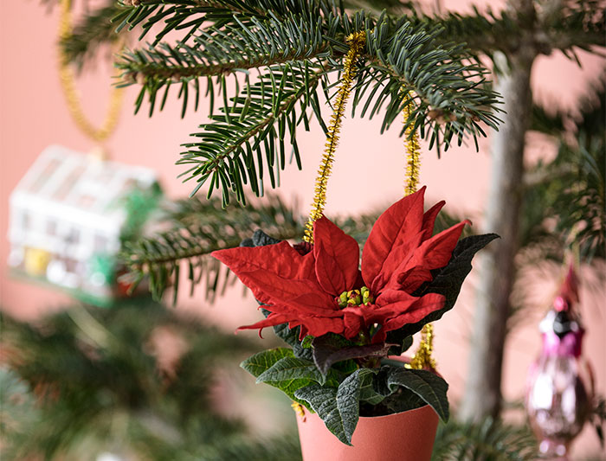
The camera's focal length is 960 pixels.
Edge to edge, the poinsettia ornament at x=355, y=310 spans 10.9cm.
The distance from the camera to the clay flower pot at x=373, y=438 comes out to 40.2cm.
